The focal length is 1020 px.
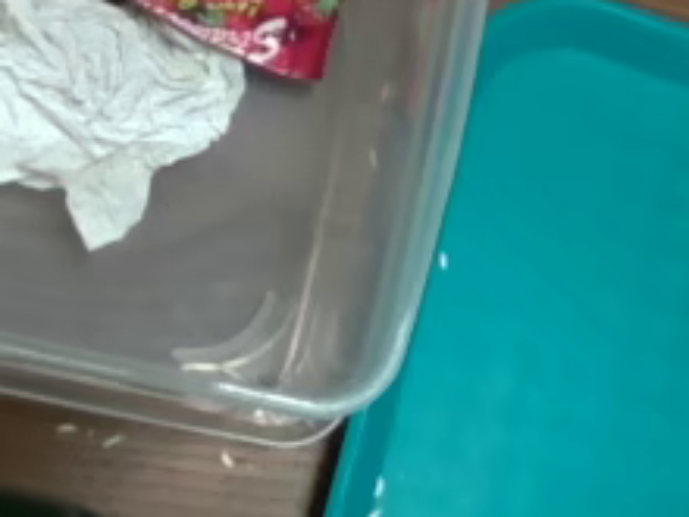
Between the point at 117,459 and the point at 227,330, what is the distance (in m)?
0.053

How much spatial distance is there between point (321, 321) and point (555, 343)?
82mm

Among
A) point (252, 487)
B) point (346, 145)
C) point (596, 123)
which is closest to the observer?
point (252, 487)

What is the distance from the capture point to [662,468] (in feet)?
1.138

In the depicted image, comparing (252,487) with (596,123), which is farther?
(596,123)

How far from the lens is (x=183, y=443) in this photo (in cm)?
31.8

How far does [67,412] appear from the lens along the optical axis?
0.312 meters

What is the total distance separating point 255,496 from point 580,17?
0.650 ft

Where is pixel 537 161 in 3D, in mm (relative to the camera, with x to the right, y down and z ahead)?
(66, -33, 362)

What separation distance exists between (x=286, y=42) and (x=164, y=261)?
0.080 meters

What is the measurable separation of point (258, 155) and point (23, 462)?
0.123 meters

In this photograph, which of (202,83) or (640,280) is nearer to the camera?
(202,83)

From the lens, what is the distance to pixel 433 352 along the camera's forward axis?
1.112ft

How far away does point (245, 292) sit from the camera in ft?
1.068

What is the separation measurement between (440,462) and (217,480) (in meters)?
0.073

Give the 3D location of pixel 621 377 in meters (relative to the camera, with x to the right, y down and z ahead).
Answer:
(0.093, 0.041, 0.351)

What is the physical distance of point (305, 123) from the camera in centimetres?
34.2

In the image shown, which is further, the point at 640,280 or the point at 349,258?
the point at 640,280

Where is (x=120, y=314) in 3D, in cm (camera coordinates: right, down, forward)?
(-7.0, 1.8, 31.5)

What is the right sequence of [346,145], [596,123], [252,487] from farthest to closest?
[596,123] > [346,145] > [252,487]

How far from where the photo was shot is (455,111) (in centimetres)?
24.8

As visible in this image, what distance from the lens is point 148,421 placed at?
0.317 meters

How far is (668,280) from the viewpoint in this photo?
0.363 meters
